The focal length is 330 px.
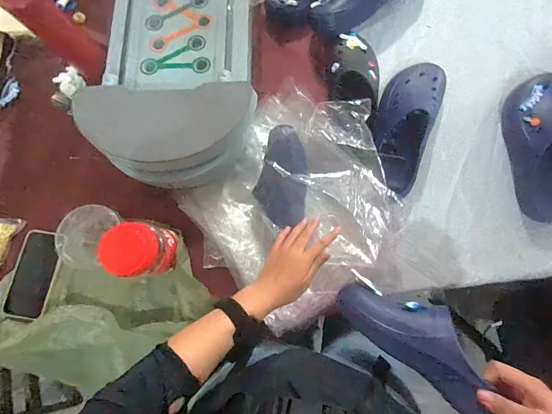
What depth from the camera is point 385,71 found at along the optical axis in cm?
68.1

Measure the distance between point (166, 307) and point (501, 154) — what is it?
0.732 metres

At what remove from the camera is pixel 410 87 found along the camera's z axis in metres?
0.615

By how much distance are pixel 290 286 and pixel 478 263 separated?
385mm

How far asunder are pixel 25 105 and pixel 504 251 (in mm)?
1048

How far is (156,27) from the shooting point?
28.07 inches

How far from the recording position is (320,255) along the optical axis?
0.505 m

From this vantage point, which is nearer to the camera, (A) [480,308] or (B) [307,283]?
(B) [307,283]

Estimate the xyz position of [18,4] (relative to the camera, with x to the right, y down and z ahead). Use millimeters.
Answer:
(-433, -347, 609)

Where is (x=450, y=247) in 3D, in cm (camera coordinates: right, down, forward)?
(34.3, 7.9, 61.1)

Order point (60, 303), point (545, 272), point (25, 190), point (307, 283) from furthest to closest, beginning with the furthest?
1. point (25, 190)
2. point (60, 303)
3. point (545, 272)
4. point (307, 283)

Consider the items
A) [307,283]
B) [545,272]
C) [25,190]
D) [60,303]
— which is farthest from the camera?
[25,190]

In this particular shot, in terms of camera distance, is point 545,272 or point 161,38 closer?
point 545,272

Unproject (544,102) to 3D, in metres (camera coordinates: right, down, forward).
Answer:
(0.519, -0.202, 0.566)

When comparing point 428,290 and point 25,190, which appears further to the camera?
point 25,190

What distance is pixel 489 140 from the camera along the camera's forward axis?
0.628m

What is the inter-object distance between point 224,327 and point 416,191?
1.449ft

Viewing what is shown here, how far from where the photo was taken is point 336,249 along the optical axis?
62.8cm

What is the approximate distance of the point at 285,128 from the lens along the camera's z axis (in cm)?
60.2

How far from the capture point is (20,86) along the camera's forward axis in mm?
787

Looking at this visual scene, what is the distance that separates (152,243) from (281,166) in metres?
0.249

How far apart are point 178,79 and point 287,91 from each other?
0.221 m

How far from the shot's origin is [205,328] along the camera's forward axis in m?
0.422
